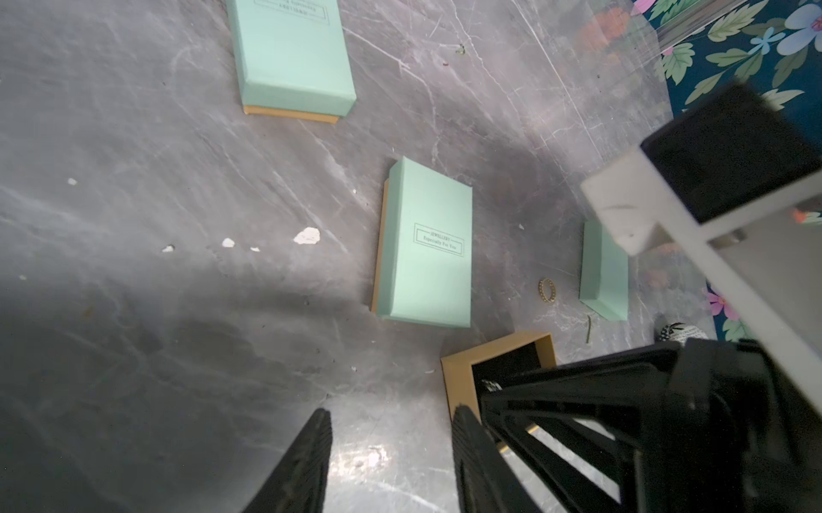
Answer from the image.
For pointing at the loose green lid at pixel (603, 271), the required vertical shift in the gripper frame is down.
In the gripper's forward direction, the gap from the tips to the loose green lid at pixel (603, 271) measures 17 centimetres.
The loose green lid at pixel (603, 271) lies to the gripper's right.
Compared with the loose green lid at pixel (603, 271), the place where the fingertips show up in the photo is lower.
